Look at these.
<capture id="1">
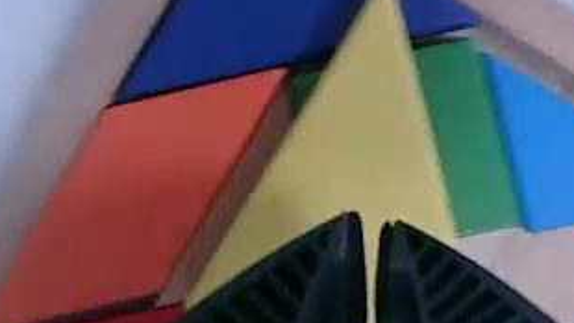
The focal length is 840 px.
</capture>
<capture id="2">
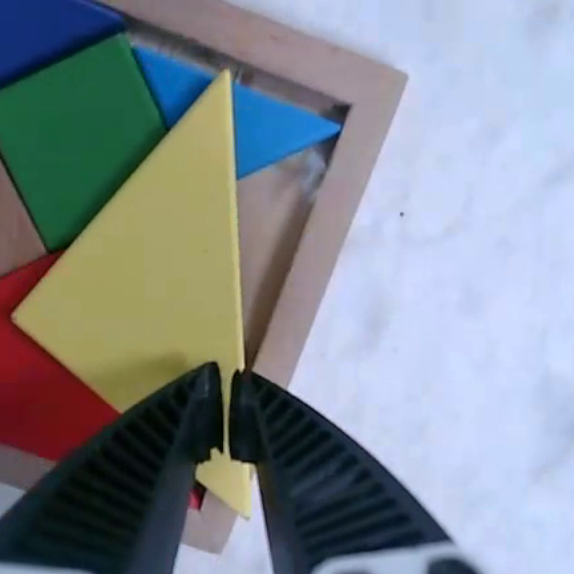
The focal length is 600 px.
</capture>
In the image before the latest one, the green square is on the right.
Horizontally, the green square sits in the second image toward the left.
